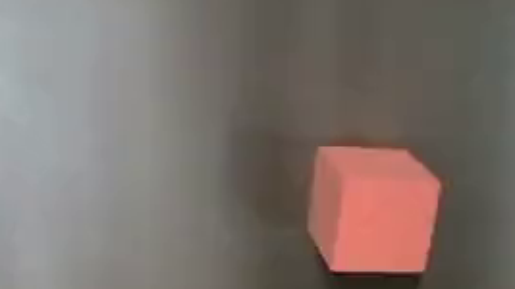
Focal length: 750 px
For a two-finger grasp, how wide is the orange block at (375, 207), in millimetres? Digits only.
81
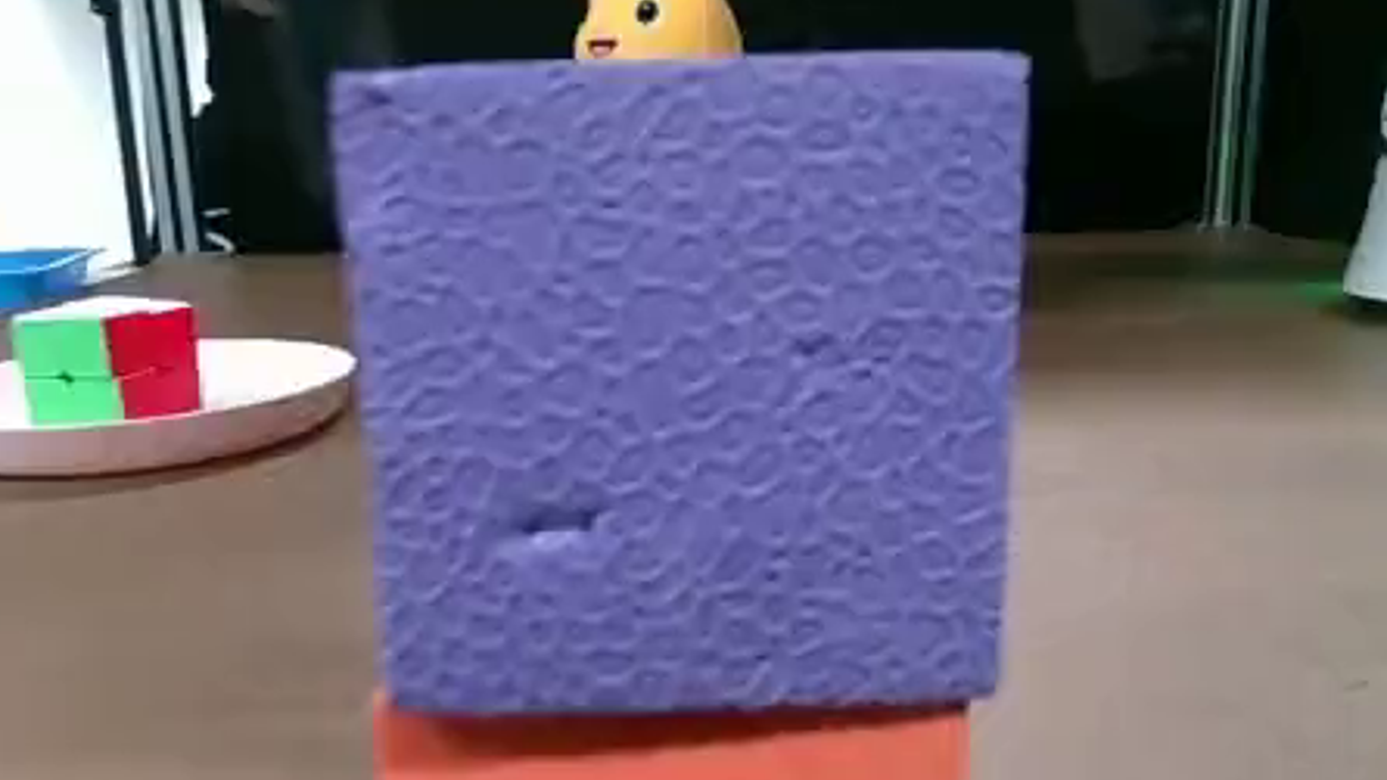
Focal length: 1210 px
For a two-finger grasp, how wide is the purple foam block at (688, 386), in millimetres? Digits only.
59
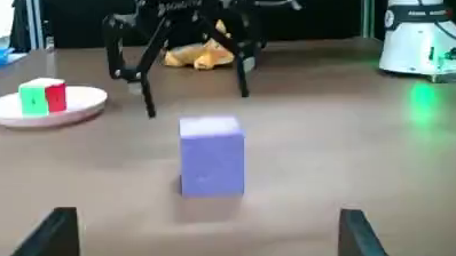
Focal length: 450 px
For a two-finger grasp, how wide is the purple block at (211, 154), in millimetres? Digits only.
60
